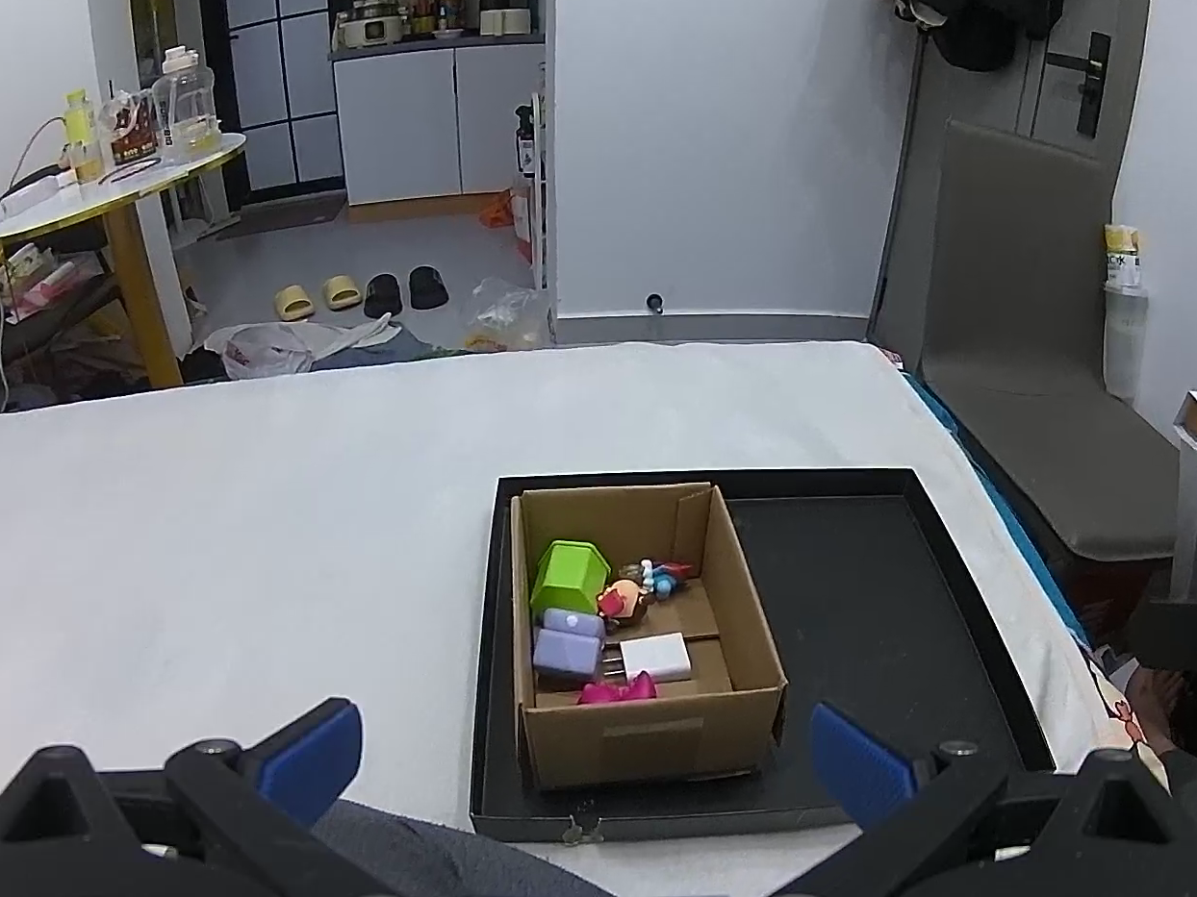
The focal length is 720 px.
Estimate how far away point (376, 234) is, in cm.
259.6
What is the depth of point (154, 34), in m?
2.24
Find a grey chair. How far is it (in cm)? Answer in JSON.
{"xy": [1030, 345], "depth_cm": 98.1}
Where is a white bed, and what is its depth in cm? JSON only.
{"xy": [164, 547], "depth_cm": 63.5}
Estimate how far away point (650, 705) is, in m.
0.39
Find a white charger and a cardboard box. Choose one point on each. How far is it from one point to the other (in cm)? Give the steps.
White charger: at (656, 660), depth ≈ 50.9 cm
Cardboard box: at (654, 740), depth ≈ 41.2 cm
Gap in the image plane ≈ 3.3 cm
Depth gap = 50.9 - 41.2 = 9.7 cm
Straight-line distance = sqrt(gap in the image plane^2 + depth gap^2) = sqrt(3.3^2 + 9.7^2) = 10.2 cm
